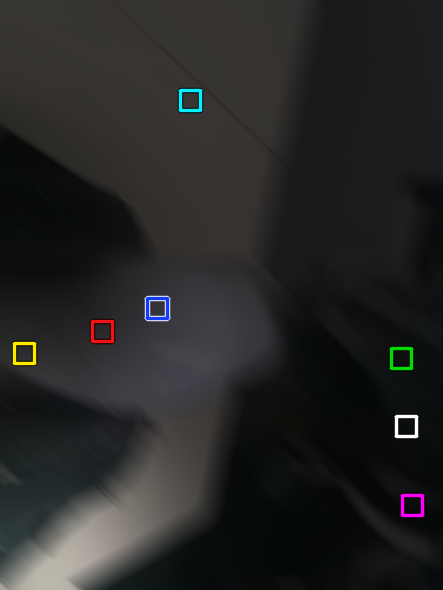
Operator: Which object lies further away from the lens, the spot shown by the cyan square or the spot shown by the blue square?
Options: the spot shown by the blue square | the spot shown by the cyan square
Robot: the spot shown by the cyan square
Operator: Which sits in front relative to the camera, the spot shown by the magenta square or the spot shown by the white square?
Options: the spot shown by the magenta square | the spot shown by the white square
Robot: the spot shown by the white square
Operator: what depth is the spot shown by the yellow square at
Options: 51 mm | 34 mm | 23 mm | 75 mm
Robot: 75 mm
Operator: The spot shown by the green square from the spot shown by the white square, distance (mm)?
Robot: 17 mm
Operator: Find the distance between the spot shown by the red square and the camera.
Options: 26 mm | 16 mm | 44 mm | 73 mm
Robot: 73 mm
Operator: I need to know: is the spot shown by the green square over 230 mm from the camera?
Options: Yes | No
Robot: No
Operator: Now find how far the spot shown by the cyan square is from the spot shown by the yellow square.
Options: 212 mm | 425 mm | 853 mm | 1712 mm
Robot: 425 mm
